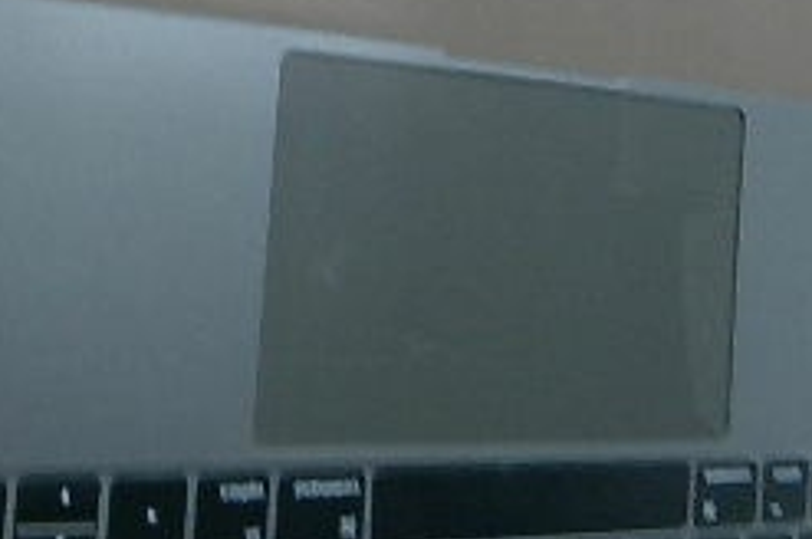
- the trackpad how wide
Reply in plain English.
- Best guess: 8.6 cm.
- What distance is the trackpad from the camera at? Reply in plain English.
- About 35.7 cm from the camera.
